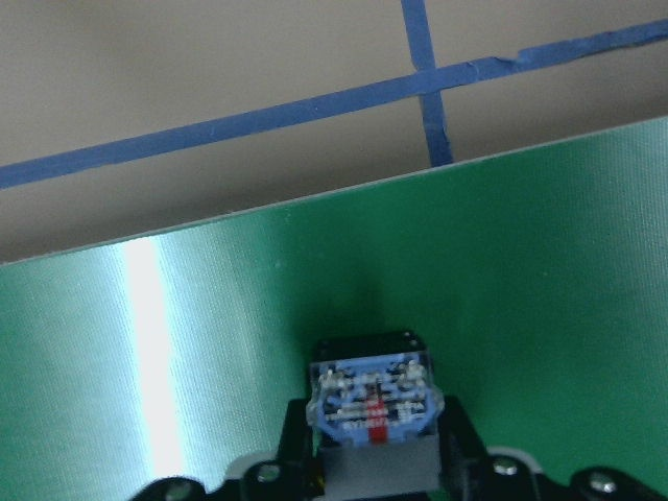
pixel (486, 439) depth from viewpoint ... 16.0 cm.
camera range to pixel (191, 382) ... 16.2 cm.
further back: pixel (596, 218) or pixel (225, 136) ... Pixel (225, 136).
closer: pixel (48, 429) or pixel (385, 36) ... Pixel (48, 429).
depth of pixel (526, 382) ... 15.8 cm.
